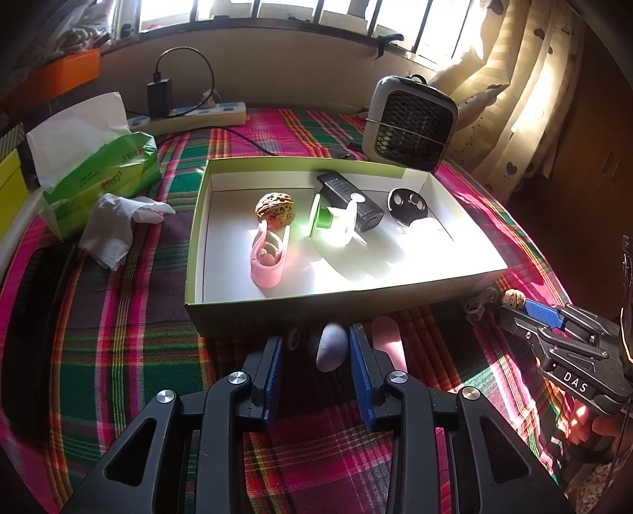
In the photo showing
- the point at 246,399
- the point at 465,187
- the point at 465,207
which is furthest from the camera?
the point at 465,187

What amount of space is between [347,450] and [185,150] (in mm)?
352

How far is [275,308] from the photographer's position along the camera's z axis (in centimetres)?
11.4

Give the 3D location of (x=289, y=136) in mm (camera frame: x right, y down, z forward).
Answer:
(-41, -199, 327)

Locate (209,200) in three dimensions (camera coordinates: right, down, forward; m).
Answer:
(-0.094, -0.061, 0.195)

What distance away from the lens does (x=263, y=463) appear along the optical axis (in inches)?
3.56

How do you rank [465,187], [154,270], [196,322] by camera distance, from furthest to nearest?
[465,187] → [154,270] → [196,322]

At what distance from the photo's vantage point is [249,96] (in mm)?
434

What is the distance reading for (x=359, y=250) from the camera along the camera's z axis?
0.627 ft

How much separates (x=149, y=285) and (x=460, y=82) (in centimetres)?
73.0

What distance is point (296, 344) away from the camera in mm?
132

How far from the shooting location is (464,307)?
17.1 centimetres

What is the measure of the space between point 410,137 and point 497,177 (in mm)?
720

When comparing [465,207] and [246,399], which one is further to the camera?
[465,207]

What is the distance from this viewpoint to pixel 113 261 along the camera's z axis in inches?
5.07

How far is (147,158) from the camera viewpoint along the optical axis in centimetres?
17.7

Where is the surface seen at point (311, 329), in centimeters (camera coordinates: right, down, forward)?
(-0.2, 3.5, 13.9)

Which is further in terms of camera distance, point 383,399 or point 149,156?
point 149,156

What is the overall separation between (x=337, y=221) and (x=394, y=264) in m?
0.058

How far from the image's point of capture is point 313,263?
0.571 ft

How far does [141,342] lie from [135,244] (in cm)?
8.6

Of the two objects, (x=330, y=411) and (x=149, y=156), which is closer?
(x=330, y=411)
